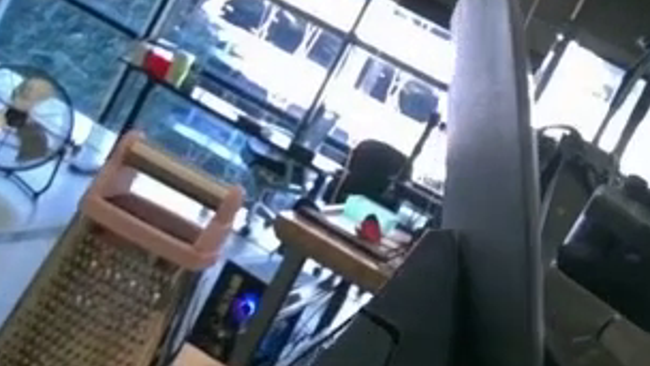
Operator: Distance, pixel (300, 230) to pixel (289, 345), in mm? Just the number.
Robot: 1027
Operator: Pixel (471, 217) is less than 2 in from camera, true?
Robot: no
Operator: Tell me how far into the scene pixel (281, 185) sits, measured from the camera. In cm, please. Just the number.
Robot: 431.1
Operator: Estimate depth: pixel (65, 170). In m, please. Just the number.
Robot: 4.193
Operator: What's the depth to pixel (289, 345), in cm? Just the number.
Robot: 285.8
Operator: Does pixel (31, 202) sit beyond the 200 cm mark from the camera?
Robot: yes
